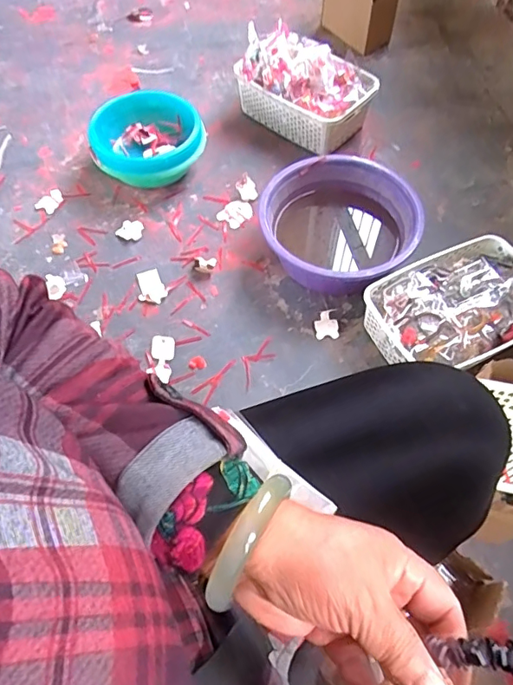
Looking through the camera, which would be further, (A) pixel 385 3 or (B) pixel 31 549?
(A) pixel 385 3

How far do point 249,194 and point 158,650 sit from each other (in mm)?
969

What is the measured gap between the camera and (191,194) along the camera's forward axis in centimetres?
108.1

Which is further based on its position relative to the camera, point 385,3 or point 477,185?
point 385,3

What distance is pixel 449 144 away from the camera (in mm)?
1168

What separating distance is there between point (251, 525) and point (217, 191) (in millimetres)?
933

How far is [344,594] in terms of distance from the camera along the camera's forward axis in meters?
0.230

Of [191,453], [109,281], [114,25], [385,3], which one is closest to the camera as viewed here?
[191,453]

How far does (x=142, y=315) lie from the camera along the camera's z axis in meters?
0.931

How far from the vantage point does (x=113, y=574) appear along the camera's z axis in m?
0.195

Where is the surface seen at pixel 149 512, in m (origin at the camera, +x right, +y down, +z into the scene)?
(-0.052, 0.082, 0.243)

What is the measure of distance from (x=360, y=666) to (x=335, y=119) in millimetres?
1011

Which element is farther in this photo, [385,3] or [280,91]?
[385,3]

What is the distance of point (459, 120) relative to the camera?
1.207m

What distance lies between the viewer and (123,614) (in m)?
0.188

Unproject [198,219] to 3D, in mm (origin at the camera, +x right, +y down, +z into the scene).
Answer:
(-120, -255, 1044)

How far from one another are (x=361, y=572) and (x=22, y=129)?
1313 mm

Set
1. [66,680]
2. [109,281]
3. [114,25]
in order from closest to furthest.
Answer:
[66,680] < [109,281] < [114,25]

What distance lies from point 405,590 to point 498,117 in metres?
1.267

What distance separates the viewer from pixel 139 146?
111.3 cm

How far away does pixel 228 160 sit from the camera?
3.710 feet

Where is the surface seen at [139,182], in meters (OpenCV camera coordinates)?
(-0.243, -0.333, 1.045)

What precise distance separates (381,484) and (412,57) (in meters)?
1.294
